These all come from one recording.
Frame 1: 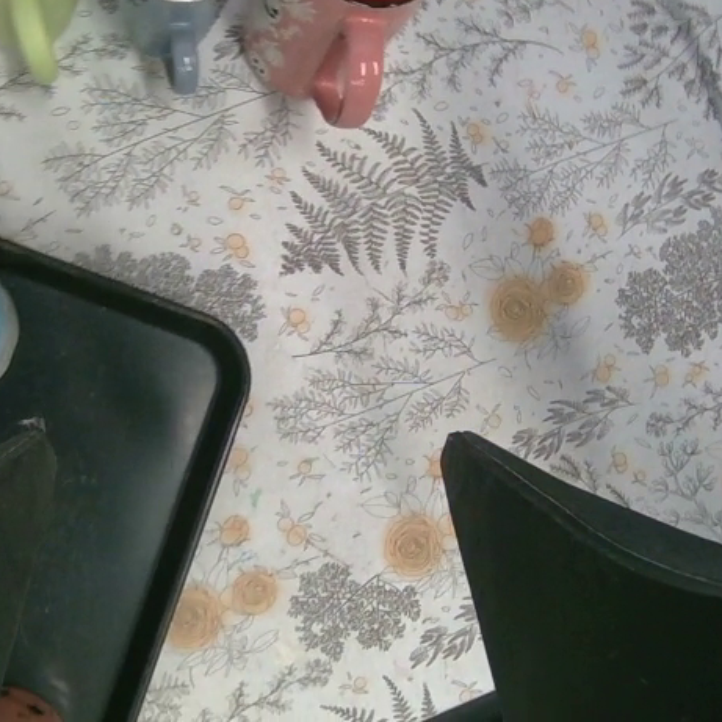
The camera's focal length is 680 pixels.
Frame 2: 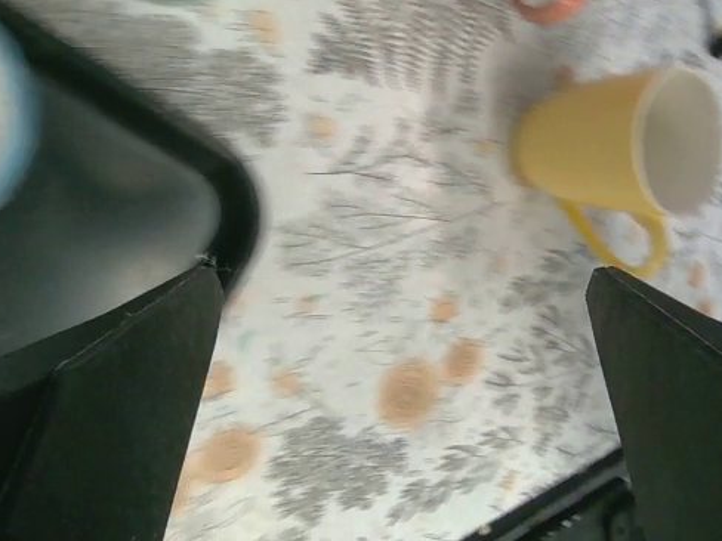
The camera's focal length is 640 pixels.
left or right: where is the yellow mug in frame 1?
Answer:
Left
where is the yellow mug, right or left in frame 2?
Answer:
Right
